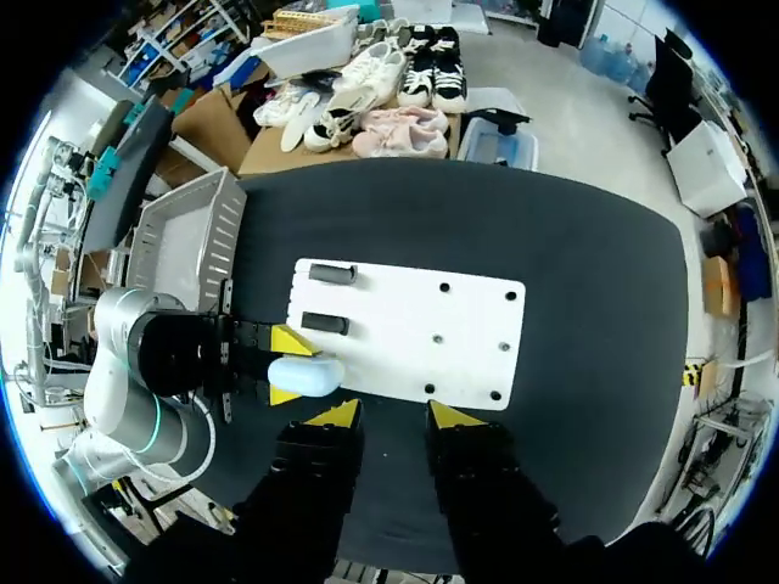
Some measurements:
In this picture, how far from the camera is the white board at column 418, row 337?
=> 30 cm
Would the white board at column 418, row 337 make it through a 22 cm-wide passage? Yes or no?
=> yes
